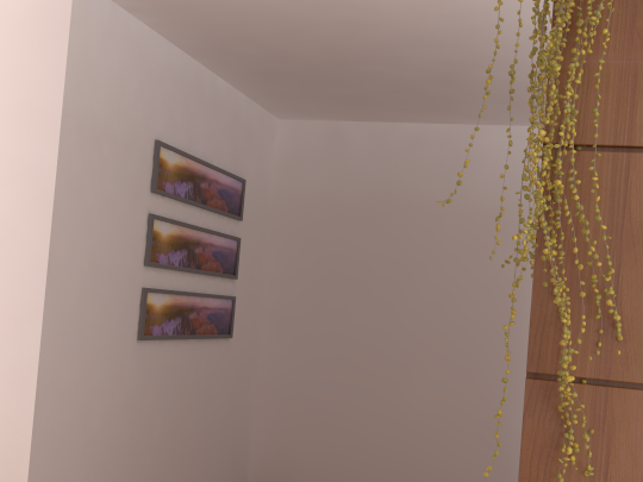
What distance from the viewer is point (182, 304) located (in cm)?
542

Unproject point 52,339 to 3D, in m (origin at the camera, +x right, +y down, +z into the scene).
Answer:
(-1.05, 0.39, 4.06)

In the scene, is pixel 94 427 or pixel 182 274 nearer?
pixel 94 427

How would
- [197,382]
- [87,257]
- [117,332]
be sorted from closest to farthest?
[87,257] → [117,332] → [197,382]

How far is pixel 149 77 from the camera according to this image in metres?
4.83

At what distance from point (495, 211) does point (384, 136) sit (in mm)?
847

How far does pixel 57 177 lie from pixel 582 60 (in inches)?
103

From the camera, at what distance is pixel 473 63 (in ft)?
16.7

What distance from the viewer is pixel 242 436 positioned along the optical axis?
661 centimetres

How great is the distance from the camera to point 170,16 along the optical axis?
4577 millimetres

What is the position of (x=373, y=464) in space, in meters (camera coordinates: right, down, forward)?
(0.32, 1.40, 6.64)

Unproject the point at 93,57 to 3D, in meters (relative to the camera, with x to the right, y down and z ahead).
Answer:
(-0.93, -0.75, 4.25)

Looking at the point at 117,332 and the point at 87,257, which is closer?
the point at 87,257

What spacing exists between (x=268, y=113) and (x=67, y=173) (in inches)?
109

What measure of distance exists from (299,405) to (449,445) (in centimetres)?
97

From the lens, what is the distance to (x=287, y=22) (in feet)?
15.0

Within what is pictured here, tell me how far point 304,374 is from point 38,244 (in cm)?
307

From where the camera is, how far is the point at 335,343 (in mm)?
6757

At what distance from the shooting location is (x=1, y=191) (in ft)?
13.3

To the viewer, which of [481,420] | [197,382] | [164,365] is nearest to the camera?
[164,365]

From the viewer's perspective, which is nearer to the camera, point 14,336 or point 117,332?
point 14,336

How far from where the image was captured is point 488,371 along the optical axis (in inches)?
257

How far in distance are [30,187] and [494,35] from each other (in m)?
2.05
